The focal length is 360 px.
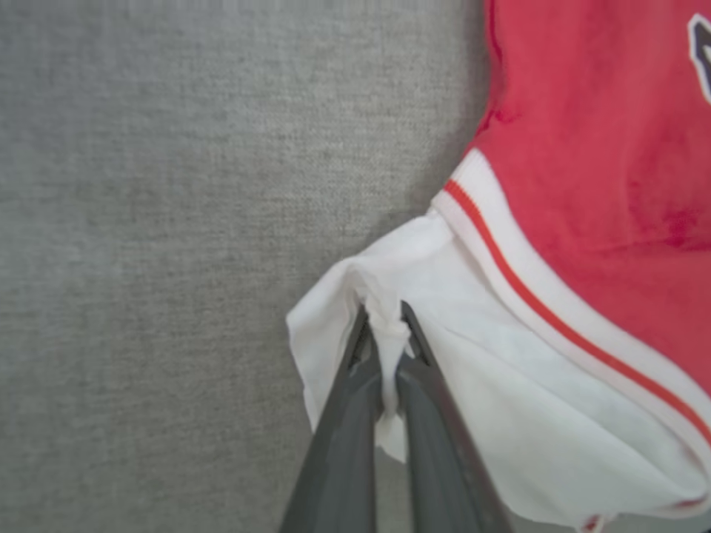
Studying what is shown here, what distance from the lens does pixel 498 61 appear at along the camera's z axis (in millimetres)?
94

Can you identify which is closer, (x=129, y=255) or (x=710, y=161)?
(x=129, y=255)

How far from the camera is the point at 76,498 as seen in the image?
0.284 ft

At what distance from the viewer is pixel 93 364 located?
0.084m

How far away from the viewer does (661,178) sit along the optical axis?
0.343 ft

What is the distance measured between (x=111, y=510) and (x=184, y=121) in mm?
92

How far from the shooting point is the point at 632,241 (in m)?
0.108

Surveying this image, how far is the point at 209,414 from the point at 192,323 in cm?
2.2

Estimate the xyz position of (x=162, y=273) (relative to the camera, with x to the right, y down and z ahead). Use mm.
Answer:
(-43, 2, 85)

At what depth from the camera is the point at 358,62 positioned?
90 mm

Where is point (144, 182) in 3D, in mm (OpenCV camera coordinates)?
(-46, -19, 84)

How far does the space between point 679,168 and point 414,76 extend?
9.1 centimetres

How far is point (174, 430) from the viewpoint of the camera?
0.089 meters

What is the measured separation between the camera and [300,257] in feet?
0.295

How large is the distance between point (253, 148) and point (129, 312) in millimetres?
46

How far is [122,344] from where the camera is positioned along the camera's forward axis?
0.085 m

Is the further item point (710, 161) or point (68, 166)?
point (710, 161)

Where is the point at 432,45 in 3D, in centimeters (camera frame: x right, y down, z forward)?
(2.0, -5.8, 9.2)

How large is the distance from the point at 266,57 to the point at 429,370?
81 mm

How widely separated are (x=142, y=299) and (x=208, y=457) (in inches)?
1.61
